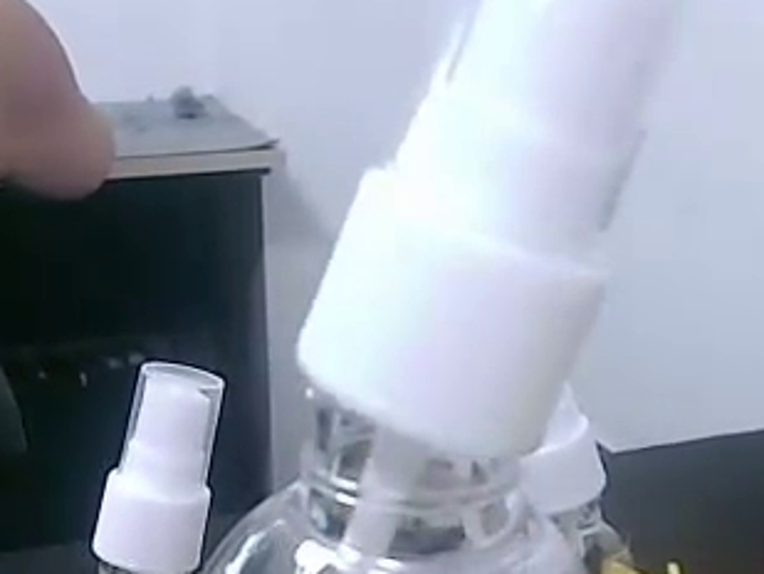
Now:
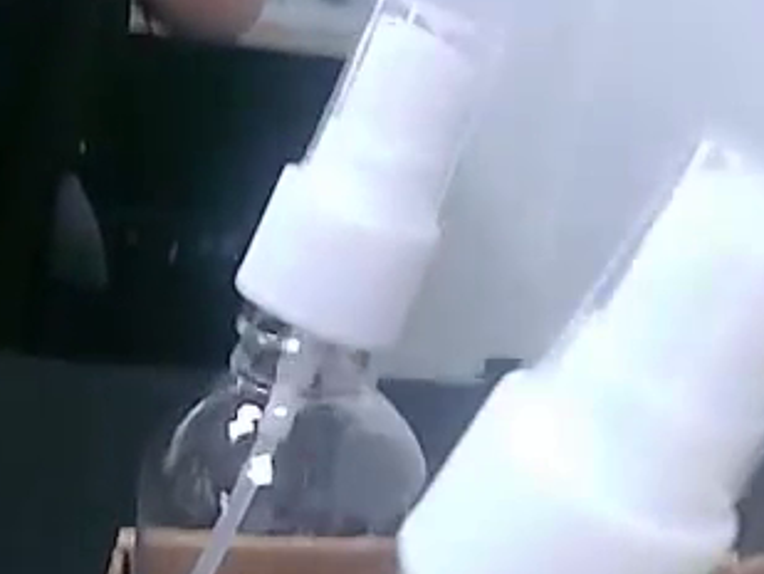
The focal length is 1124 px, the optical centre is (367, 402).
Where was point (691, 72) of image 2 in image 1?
hidden
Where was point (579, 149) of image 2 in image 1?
hidden
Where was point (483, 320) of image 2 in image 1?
hidden
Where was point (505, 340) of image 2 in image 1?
hidden
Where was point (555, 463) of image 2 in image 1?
moved
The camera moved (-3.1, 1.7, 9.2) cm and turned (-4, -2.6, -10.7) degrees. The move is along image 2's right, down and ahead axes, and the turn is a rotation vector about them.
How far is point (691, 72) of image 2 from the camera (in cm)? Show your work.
Same point in image 1: hidden, so can't triangulate
Estimated depth ≈ 114.8 cm
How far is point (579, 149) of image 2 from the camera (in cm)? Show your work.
Same point in image 1: hidden, so can't triangulate
Estimated depth ≈ 131.9 cm
